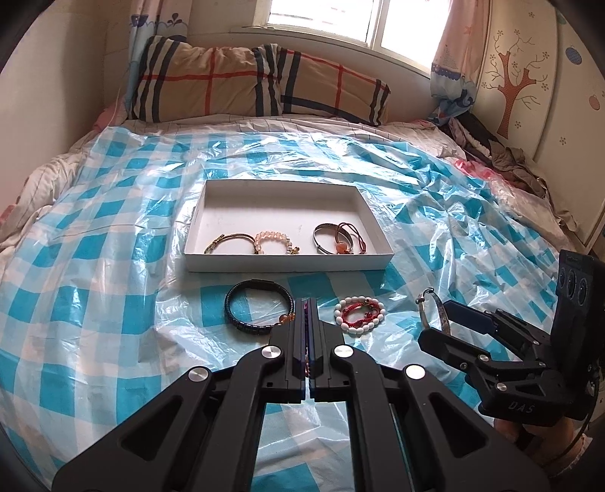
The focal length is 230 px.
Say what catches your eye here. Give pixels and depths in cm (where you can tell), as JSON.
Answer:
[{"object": "white shallow box", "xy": [287, 261], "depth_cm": 29.4}, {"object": "pink bead bracelet", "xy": [270, 242]}, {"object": "gold bangle", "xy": [226, 242]}, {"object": "red cord", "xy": [353, 237]}, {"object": "black bracelet", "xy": [256, 307]}, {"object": "silver cuff", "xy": [329, 237], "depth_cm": 37.3}]

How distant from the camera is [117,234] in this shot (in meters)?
0.28

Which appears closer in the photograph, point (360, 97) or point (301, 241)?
point (301, 241)

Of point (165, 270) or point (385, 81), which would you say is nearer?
point (165, 270)

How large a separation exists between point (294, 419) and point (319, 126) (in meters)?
0.89

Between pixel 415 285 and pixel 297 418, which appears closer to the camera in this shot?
pixel 297 418

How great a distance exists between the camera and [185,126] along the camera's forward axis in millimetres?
708

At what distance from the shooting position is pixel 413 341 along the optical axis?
0.785 feet

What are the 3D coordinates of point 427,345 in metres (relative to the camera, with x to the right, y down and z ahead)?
(0.085, 0.066, 0.130)

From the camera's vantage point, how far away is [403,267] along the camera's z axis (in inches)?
13.20

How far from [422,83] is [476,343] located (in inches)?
58.05

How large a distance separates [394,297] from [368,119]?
0.99m

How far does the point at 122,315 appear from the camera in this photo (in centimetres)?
21.0

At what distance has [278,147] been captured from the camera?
2.115ft

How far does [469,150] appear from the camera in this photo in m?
1.01

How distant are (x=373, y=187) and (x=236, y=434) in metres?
0.53

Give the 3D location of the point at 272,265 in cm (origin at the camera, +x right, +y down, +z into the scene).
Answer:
(-3.5, 2.3, 29.3)

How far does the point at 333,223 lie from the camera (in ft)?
1.32
